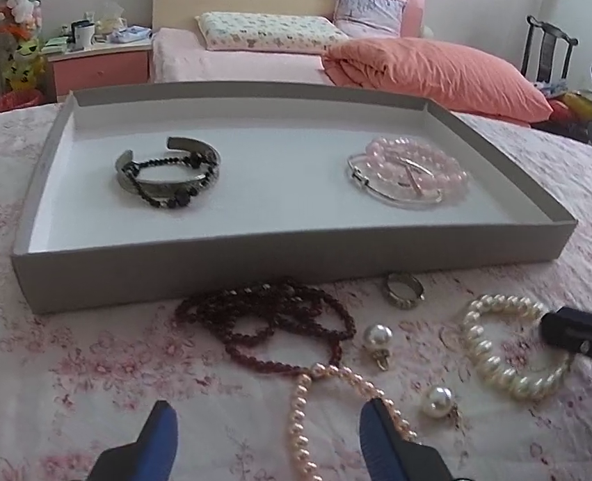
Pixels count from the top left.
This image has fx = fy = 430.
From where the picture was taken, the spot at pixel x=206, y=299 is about 18.2 centimetres away.
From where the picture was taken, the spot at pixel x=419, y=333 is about 19.4 centimetres away.
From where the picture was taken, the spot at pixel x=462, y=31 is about 250.4 centimetres away.
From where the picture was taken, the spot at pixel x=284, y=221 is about 24.5 centimetres away.
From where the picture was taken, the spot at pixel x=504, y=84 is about 127.7 centimetres away.
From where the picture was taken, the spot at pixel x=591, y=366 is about 19.3 centimetres away.
